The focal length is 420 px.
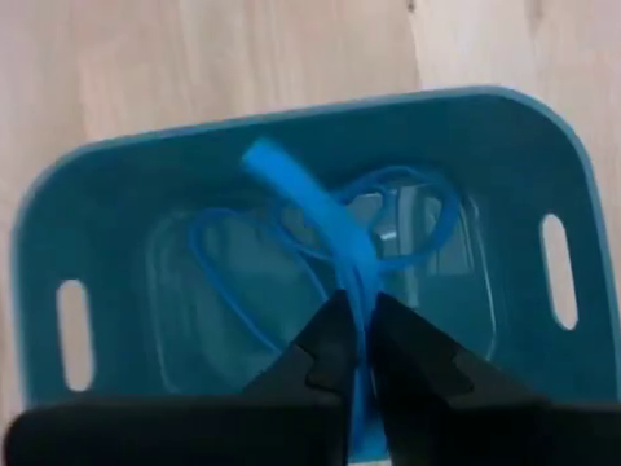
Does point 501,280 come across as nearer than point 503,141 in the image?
No

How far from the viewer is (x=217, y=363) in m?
0.165

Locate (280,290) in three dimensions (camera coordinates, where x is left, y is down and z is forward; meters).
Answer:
(0.012, 0.023, 0.165)

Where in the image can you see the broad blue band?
[355,288]

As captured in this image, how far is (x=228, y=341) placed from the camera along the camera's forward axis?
16.6 cm

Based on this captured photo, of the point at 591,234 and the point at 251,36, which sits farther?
the point at 251,36

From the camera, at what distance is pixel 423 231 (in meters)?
0.161

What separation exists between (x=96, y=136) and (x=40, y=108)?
0.091ft

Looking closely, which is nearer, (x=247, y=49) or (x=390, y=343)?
(x=390, y=343)

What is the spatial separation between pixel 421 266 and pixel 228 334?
0.080 meters

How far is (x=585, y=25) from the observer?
0.537ft

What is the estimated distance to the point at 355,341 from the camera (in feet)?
0.255

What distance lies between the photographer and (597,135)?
0.161 metres

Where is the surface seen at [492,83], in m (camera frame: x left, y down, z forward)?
(-0.073, -0.060, 0.165)

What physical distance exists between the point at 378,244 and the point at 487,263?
1.65 inches

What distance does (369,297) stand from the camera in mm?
98

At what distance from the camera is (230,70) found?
0.571ft

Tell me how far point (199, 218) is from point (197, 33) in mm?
78
